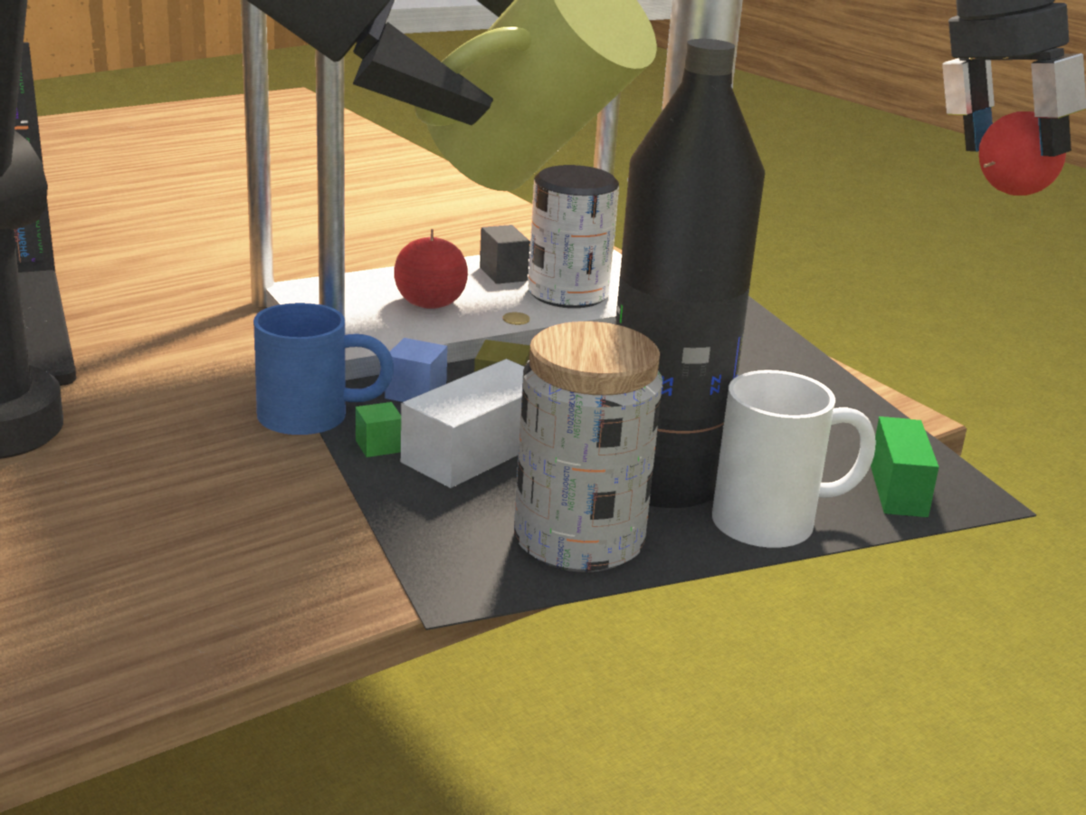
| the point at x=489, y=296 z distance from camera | 125.8 cm |
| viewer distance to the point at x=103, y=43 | 449.7 cm |
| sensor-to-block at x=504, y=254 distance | 127.4 cm |
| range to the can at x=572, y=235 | 121.0 cm |
